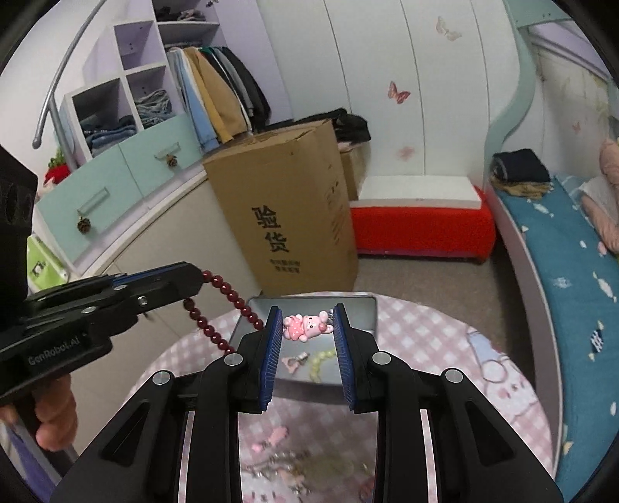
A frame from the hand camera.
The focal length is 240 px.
does pixel <346, 196> exceed 2000 millimeters in distance from the camera
Write 1 for yes and 0 for no.
0
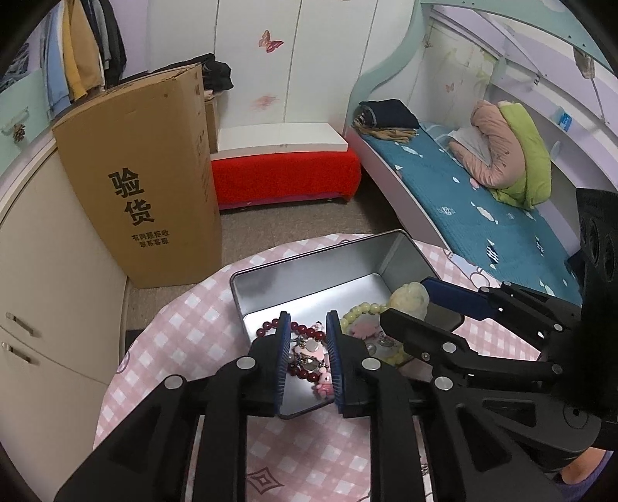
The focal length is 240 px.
does pixel <233, 310> exceed 100 millimeters in distance from the camera
Write 1 for yes and 0 for no.
1
